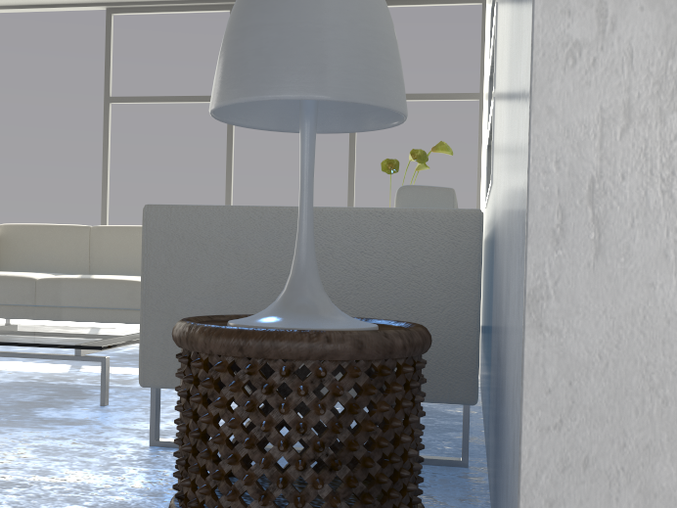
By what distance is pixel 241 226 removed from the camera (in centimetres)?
203

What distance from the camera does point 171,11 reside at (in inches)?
269

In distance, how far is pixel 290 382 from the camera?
131 cm

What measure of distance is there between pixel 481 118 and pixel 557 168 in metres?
5.75

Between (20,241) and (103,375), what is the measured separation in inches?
99.2

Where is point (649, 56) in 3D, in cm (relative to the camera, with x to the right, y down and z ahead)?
(29, -19, 83)

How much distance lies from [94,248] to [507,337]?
3.99 m

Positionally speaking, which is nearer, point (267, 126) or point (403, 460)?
point (403, 460)

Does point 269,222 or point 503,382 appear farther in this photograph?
point 269,222

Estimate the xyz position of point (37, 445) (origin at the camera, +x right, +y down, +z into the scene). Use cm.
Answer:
(-73, 46, 207)

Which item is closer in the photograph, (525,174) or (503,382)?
(525,174)

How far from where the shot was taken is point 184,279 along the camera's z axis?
2043 mm

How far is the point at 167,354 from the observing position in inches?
80.6

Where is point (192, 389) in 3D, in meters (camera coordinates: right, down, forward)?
(-0.24, 0.22, 1.40)

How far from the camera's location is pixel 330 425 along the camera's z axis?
4.33 feet

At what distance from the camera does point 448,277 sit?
1952mm

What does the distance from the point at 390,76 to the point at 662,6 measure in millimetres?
645

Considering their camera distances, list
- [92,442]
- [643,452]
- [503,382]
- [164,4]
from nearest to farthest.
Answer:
[643,452], [503,382], [92,442], [164,4]

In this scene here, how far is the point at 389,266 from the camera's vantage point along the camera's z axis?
1.97 m

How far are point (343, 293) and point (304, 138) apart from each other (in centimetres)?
56

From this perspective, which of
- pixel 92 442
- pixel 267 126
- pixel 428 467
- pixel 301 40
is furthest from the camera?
pixel 92 442

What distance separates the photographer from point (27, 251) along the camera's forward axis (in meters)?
4.89

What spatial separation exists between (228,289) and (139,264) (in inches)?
114
